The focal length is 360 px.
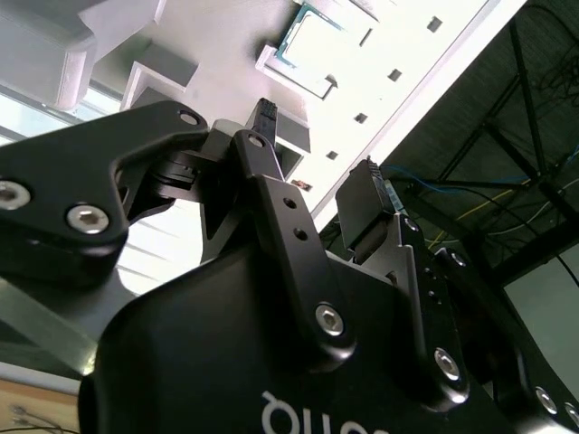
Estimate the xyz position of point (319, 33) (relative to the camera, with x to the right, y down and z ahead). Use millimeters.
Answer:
(20, -116, 226)

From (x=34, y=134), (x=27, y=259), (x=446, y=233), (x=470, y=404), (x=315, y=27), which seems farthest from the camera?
(x=446, y=233)

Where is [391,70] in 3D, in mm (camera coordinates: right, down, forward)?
(76, -106, 261)

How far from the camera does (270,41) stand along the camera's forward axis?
0.792 feet

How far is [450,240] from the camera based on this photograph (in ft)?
4.904

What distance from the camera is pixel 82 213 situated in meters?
0.065

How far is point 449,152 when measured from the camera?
4.087ft

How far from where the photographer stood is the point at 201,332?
6.3 centimetres

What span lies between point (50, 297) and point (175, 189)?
0.174ft

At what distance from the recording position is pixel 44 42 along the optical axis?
0.112 meters

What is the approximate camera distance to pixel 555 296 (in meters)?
1.134

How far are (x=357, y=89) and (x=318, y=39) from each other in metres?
0.055

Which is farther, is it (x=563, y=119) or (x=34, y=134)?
(x=563, y=119)

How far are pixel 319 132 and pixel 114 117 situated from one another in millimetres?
217

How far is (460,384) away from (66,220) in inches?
3.25

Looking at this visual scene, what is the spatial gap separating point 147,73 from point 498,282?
129.3 centimetres

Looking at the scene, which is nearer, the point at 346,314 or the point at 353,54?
the point at 346,314

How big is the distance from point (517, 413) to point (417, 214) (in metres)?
1.406

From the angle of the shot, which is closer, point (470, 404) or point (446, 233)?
point (470, 404)

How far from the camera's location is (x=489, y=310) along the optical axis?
10.7 centimetres

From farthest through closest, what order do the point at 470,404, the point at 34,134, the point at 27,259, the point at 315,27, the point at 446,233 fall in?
the point at 446,233 → the point at 34,134 → the point at 315,27 → the point at 470,404 → the point at 27,259

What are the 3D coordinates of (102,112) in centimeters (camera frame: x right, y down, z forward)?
(-14.6, -8.2, 28.2)

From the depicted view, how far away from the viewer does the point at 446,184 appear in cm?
118.7
